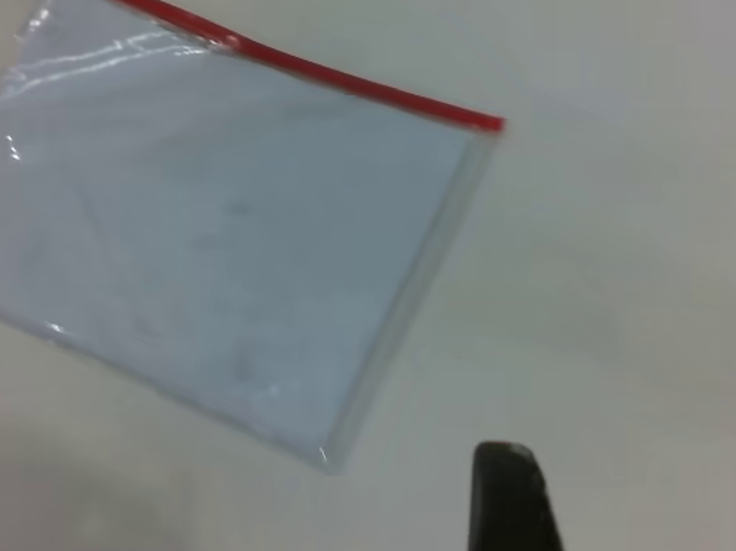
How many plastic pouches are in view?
Just one

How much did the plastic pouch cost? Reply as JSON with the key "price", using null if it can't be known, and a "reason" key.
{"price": null, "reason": "The photo does not show what the pouch cost."}

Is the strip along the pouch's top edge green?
No, the strip along the pouch's top edge is red.

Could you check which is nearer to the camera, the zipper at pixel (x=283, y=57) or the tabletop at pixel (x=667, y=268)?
tabletop

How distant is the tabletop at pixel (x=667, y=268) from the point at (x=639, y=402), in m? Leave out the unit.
0.080

